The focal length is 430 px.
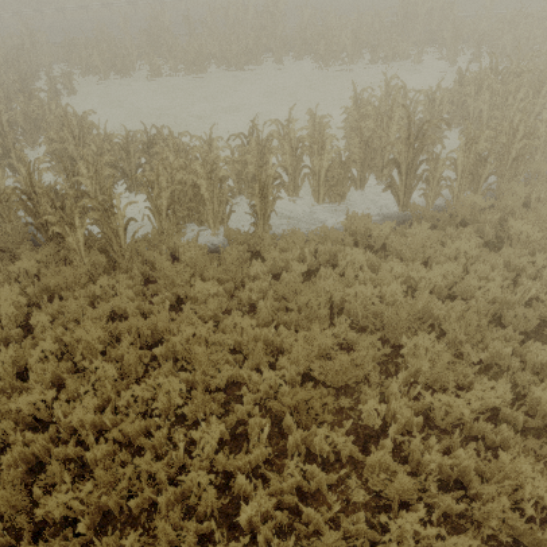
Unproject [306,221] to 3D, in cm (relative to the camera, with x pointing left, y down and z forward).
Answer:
(-66, -109, 990)

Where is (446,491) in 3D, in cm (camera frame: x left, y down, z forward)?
(-193, 248, 495)

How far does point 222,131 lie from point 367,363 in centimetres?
1176

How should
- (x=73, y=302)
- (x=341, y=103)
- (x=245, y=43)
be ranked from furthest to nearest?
(x=245, y=43) → (x=341, y=103) → (x=73, y=302)

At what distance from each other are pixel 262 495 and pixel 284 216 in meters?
6.83

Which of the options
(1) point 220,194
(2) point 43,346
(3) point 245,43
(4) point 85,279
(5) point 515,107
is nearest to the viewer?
(2) point 43,346

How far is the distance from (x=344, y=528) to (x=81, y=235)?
6276mm

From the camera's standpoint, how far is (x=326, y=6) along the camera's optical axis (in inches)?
1050

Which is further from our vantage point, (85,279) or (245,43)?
(245,43)

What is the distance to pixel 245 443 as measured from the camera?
16.7 feet

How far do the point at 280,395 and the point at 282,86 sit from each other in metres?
16.5

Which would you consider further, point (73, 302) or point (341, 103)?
point (341, 103)

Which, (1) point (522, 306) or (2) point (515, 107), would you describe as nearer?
(1) point (522, 306)

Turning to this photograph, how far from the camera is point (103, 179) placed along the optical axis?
9.29m

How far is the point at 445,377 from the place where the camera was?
19.1ft

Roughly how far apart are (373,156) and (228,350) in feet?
22.2

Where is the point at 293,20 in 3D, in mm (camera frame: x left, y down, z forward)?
(-770, -13021, 24664)

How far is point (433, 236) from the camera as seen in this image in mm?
8396

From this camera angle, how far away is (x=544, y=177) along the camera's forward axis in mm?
10107

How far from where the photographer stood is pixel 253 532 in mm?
4482

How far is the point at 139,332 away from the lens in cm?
692

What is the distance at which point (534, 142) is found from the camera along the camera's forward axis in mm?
9632

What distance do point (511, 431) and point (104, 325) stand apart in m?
5.59
